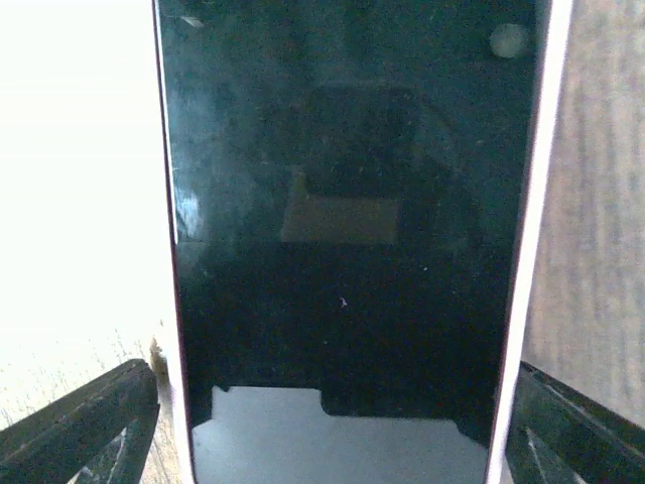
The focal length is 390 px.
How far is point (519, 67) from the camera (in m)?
0.072
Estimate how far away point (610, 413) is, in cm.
6.7
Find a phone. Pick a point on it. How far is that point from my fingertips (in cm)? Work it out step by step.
Where the fingertips would meet: pixel (327, 384), depth ≈ 9.5 cm
Phone: pixel (359, 145), depth ≈ 7.6 cm
Ahead = object depth - fingertip depth = 7.6 - 9.5 = -1.9 cm
Right of the fingertips ≈ 0.6 cm
Down from the fingertips ≈ -5.3 cm
Straight-line distance = √(ahead² + right² + down²) = √((-1.9)² + 0.6² + (-5.3)²) = 5.7 cm
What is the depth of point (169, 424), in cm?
10.3
